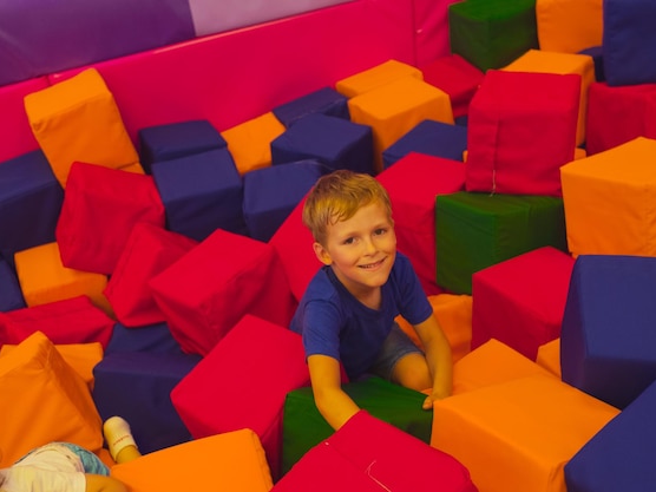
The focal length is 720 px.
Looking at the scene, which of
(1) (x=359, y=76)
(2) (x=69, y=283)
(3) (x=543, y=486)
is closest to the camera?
(3) (x=543, y=486)

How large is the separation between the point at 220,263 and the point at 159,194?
0.60 metres

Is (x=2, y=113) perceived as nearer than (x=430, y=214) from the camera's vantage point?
No

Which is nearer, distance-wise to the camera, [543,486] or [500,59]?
[543,486]

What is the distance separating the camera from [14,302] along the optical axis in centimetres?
245

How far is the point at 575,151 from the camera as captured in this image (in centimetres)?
224

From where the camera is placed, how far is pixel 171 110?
2.98 meters

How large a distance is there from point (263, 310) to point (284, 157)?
0.81 m

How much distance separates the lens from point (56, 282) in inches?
99.0

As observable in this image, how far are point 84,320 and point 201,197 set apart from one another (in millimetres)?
574

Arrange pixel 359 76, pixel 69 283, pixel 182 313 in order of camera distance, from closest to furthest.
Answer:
1. pixel 182 313
2. pixel 69 283
3. pixel 359 76

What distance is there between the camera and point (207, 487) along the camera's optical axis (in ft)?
4.44

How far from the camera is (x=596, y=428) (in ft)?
3.92

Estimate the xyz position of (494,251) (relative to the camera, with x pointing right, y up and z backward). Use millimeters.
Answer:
(483, -17, -2086)

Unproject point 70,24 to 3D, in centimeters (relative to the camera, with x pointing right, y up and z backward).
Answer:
(-97, 83, -271)

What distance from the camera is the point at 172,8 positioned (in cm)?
284

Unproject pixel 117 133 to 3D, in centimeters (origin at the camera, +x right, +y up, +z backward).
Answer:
(-77, 41, -265)

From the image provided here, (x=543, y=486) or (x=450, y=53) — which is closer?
(x=543, y=486)

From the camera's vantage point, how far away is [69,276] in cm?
254

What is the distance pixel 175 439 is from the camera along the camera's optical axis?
79.6 inches

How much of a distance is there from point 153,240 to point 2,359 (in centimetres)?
65

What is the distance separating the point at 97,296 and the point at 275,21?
1370 mm

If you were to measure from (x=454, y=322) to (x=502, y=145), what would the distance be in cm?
53
